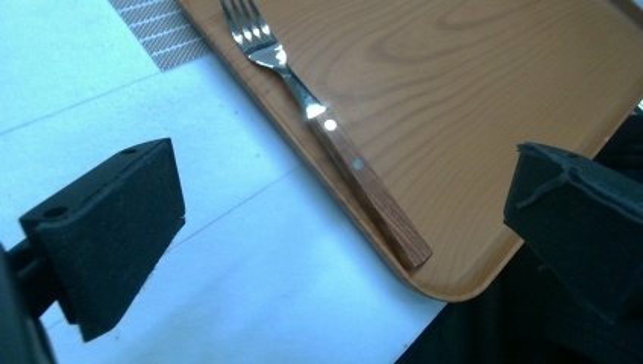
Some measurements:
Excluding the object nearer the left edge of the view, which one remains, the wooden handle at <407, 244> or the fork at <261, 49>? the wooden handle
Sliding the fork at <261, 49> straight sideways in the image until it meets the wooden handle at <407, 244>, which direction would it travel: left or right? right
